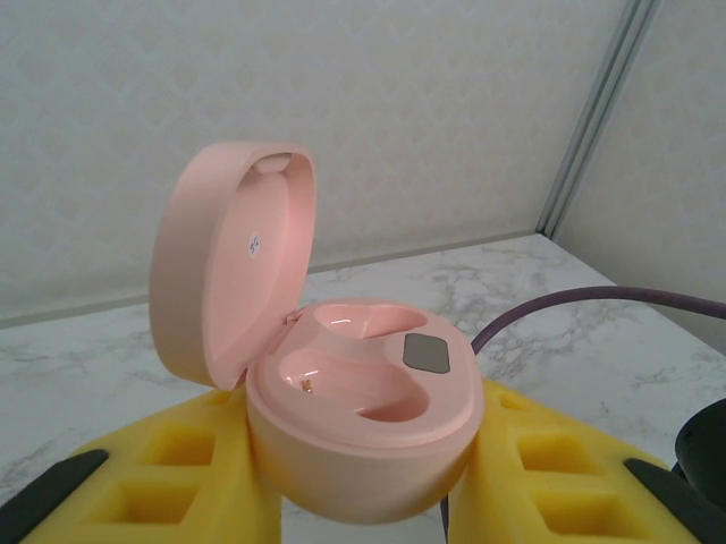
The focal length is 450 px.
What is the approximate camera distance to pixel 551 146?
81.9 cm

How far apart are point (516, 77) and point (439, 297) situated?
35.9cm

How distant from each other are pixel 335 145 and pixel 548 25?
1.219ft

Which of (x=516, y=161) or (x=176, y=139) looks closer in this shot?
(x=176, y=139)

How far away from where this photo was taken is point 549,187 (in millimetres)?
891

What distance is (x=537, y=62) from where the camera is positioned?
68.2 centimetres

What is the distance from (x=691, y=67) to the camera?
2.229 ft

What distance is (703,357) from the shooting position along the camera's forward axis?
0.630 meters

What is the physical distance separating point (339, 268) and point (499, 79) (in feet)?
1.219

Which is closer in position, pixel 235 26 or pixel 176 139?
pixel 235 26

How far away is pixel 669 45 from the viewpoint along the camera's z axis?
0.700m

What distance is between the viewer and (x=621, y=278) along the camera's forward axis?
83.1 centimetres

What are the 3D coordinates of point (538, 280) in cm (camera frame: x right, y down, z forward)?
(29.7, 1.4, 73.8)

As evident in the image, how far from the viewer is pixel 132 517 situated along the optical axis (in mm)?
61

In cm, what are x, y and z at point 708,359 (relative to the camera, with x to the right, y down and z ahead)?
(49.6, 12.5, 62.6)

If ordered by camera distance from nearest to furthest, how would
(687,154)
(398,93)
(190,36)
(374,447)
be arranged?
1. (374,447)
2. (190,36)
3. (398,93)
4. (687,154)

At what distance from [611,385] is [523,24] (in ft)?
1.665

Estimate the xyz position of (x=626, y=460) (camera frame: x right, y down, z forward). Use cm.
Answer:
(3.9, 2.8, 6.4)

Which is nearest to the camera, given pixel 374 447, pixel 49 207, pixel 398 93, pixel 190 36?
pixel 374 447

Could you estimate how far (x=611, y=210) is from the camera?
82.6 centimetres

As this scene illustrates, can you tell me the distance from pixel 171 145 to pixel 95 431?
0.994 ft

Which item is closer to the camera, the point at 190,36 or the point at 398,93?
the point at 190,36

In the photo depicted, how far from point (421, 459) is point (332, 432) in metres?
0.013
